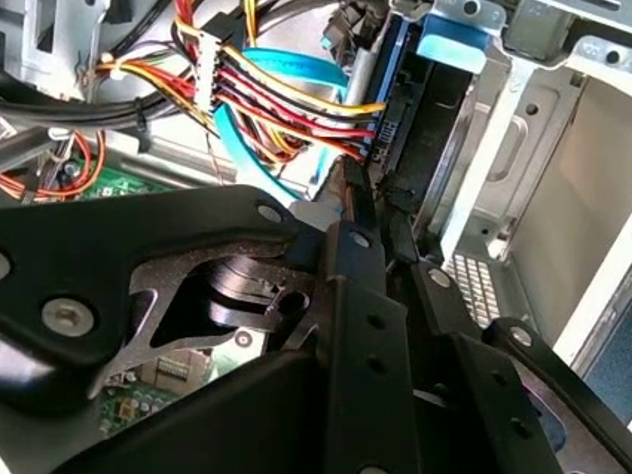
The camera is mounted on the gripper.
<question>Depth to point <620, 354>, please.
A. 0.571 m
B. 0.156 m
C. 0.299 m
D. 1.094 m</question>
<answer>B</answer>
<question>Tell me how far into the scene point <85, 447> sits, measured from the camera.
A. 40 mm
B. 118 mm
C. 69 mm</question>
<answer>C</answer>
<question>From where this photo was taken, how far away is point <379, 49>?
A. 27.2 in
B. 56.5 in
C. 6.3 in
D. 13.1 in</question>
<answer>C</answer>
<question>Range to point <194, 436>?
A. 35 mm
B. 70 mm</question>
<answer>B</answer>
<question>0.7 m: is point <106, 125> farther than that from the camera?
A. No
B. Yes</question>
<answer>A</answer>
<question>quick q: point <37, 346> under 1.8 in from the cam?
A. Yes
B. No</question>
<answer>B</answer>
